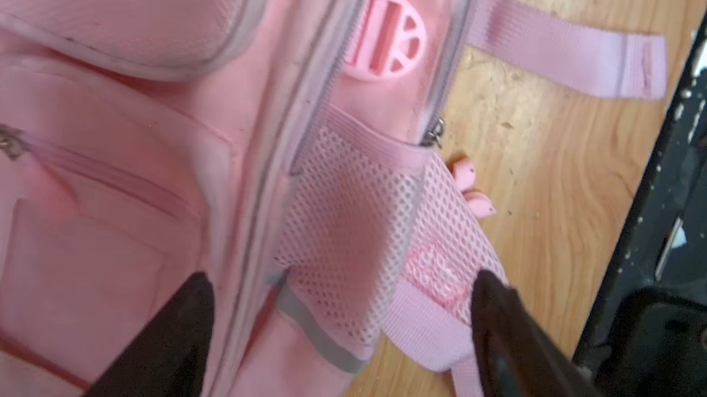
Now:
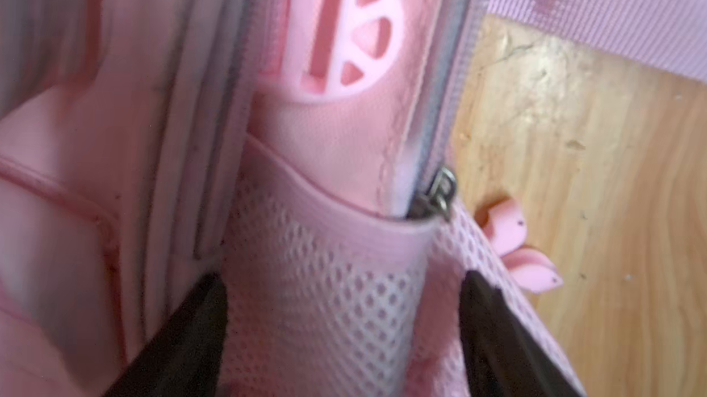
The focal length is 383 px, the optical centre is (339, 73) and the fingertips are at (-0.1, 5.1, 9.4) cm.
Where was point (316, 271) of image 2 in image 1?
[371, 175]
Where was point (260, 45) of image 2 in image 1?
[349, 47]
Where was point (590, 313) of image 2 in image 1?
[513, 239]
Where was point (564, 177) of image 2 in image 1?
[500, 145]
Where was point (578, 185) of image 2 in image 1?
[509, 151]
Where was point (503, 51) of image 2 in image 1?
[468, 63]
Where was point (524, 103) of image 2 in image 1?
[478, 97]
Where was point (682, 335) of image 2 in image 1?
[569, 256]
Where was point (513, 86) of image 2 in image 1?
[472, 86]
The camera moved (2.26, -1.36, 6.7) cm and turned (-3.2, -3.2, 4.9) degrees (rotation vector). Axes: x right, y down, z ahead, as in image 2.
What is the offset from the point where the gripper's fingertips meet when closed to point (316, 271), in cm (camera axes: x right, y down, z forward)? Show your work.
Match in image 1: (371, 175)
Lens distortion: small
Without the rotation = (371, 175) rotated by (3.2, 3.2, -4.9) degrees = (400, 149)
Shift in y = 149 - 271 = -122 px
Pixels from centre = 149 - 73 = 76 px
Depth = (focal length × move down - pixels from centre × move ahead) / shift = (383 × (-1.36) - 76 × 6.7) / (-122) = (-520.88 - 509.2) / (-122) = -1030.08 / (-122) = 8.4 cm
Right of the camera ≈ -0.5 cm
Down from the camera ≈ 4.1 cm
From the fingertips = (right, down, depth) - fingertips = (-0.5, 4.1, 8.4) - (-0.1, 5.1, 9.4) = (-0.4, -1.0, -1.0) cm
Is that point where the fingertips would close? maybe
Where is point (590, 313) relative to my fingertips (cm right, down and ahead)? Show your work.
Match in image 1: (513, 239)
Lens distortion: small
Without the rotation = (513, 239) rotated by (3.2, 3.2, -4.9) degrees = (548, 202)
Shift in y = 202 - 313 = -111 px
Pixels from centre = 202 - 73 = 129 px
Depth = (focal length × move down - pixels from centre × move ahead) / shift = (383 × (-1.36) - 129 × 6.7) / (-111) = (-520.88 - 864.3) / (-111) = -1385.18 / (-111) = 12.5 cm
Right of the camera ≈ 8.2 cm
Down from the camera ≈ 7.4 cm
From the fingertips = (right, down, depth) - fingertips = (8.2, 7.4, 12.5) - (-0.1, 5.1, 9.4) = (8.3, 2.3, 3.1) cm
Is that point where the fingertips would close? no
